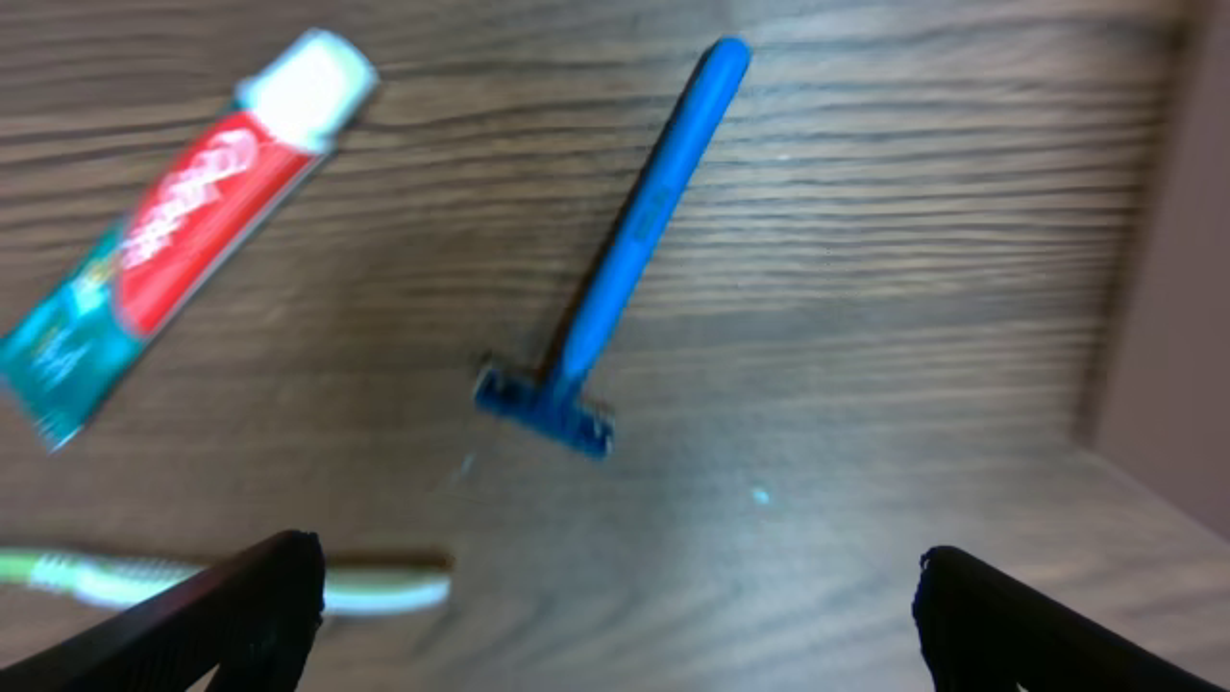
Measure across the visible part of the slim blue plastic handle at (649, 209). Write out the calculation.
Physical size ≈ 9.6 cm
Edges: (557, 388), (737, 39)
Apparent size = √((737 − 557)² + (388 − 39)²) = 393 px
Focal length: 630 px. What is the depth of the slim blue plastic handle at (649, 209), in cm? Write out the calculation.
Depth = focal length × physical size / apparent size = 630 × 9.6 / 393 = 15.4 cm
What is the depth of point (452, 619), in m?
0.211
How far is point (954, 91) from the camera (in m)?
0.156
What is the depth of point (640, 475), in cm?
19.2
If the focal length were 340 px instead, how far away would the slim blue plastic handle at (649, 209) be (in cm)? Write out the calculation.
Depth = focal length × physical size / apparent size = 340 × 9.6 / 393 = 8.3 cm
